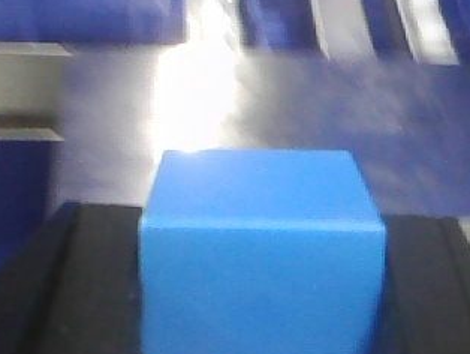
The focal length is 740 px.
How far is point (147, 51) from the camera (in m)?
0.454
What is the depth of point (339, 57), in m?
0.470
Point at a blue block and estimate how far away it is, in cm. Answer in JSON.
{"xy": [264, 242], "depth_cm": 10.1}
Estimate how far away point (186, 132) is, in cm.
41.3
